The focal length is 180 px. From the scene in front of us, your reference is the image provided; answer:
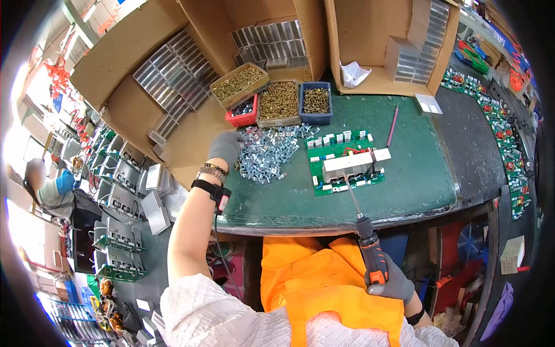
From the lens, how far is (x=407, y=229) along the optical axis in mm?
951

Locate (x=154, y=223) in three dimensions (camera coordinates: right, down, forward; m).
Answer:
(-0.412, 0.188, 0.468)

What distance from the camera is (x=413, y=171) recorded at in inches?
15.24

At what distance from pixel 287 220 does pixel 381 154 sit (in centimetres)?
26.8

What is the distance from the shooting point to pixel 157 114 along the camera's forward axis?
0.577 metres

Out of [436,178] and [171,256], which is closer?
[171,256]

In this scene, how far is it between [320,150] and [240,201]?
25.4 centimetres

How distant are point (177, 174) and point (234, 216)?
0.896ft

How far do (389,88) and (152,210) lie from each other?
3.052 feet

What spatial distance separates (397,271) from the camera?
258 mm

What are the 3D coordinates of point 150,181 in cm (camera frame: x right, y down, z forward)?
(-45.0, 5.2, 50.9)

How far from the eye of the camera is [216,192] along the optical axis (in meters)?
0.371

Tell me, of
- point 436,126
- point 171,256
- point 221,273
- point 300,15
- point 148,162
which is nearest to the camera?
point 171,256

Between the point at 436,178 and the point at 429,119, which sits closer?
the point at 436,178

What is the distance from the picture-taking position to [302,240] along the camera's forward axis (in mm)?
539

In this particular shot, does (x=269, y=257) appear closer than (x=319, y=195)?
No

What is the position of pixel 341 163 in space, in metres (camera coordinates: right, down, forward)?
(0.134, -0.009, 0.357)

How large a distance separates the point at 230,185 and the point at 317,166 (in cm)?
24.4

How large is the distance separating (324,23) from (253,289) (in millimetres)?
1134

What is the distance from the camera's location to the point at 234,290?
700 millimetres

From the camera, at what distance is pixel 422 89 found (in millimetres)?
472

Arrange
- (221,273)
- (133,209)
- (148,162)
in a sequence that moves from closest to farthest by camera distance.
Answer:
(133,209)
(148,162)
(221,273)

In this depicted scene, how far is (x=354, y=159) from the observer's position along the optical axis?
35.2 cm
